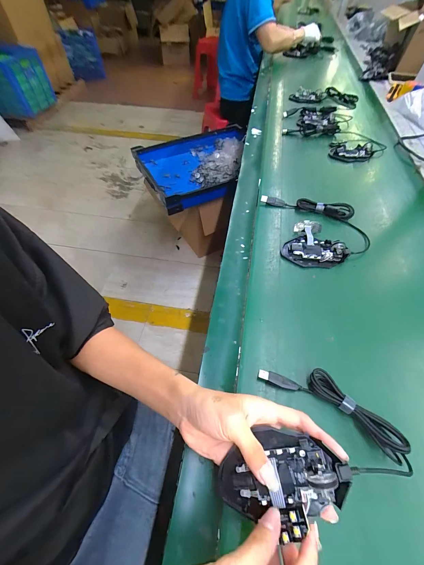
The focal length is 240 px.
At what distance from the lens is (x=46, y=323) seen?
0.263m

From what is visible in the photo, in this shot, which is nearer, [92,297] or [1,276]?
[1,276]

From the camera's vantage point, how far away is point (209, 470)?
275mm

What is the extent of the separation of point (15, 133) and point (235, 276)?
249.2cm

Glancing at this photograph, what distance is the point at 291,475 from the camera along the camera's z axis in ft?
0.738

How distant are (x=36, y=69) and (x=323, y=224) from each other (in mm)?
2598

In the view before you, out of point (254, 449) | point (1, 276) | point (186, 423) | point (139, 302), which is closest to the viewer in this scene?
point (1, 276)

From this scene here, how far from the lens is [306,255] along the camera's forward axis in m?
0.437

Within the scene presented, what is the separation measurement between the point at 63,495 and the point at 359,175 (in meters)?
0.825

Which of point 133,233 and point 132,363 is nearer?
point 132,363

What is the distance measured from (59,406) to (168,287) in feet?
3.292

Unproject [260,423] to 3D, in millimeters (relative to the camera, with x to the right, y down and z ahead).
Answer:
(50, 145, 249)

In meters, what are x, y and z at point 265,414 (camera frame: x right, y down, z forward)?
(0.055, 0.137, 0.250)

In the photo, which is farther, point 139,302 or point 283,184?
point 139,302

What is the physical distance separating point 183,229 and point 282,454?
1.285 m

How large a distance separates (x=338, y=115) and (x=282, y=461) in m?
0.901

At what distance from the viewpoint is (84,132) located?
80.27 inches

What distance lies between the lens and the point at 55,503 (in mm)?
274

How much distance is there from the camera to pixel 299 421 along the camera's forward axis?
0.800 feet

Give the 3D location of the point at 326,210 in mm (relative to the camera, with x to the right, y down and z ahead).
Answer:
(239, -150, 501)

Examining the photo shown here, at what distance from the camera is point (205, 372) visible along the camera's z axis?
336mm

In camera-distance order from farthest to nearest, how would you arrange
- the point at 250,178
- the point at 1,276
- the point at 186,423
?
the point at 250,178, the point at 186,423, the point at 1,276

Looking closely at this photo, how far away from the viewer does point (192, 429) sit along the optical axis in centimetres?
26.0
